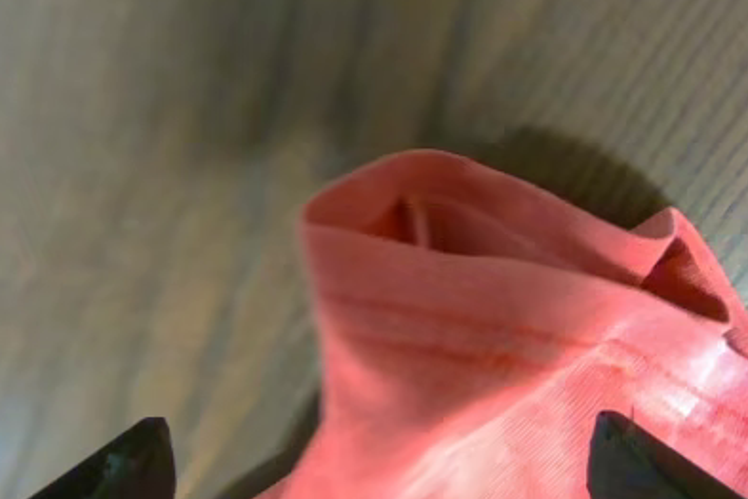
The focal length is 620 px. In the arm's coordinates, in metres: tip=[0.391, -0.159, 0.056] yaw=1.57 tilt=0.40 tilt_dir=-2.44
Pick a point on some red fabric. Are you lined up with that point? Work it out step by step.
Red fabric: at (516, 317)
Spot straight below the gripper: (441, 351)
Error right in the picture ≈ 0.017 m
Error up in the picture ≈ 0.010 m
Picture right, in the arm's axes = (cos(yaw), sin(yaw)) = (cos(1.57), sin(1.57)) = (0.001, 1.000)
Picture up, in the arm's axes = (-sin(yaw), cos(yaw)) = (-1.000, 0.001)
Move = error right * picture right + error up * picture up = 0.017 * (0.001, 1.000) + 0.010 * (-1.000, 0.001) = (-0.010, 0.017) m
Goal = tip + move = (0.391, -0.159) + (-0.010, 0.017) = (0.381, -0.142) m
Length of the move = sqrt((-0.010)^2 + 0.017^2) = 0.01972 m
Lined up (within 0.02 m)? 0.01972 < 0.02, so yes
